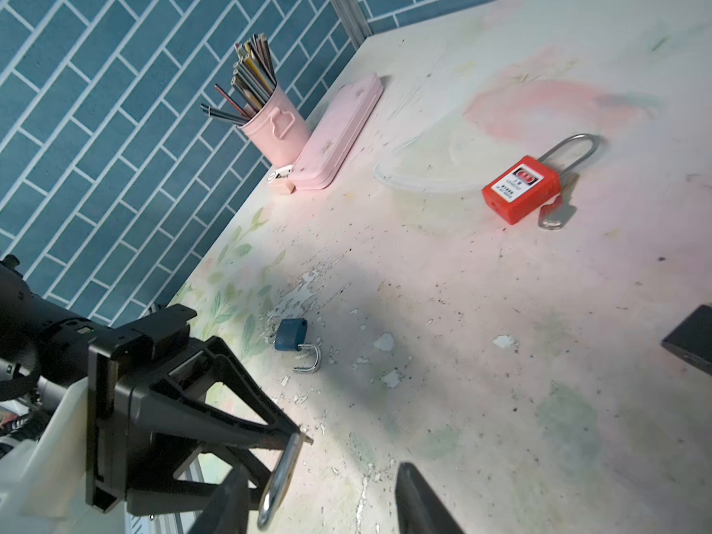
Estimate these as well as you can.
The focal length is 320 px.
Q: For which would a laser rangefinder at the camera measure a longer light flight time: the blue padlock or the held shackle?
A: the blue padlock
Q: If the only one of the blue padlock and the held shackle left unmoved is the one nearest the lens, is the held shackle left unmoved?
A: yes
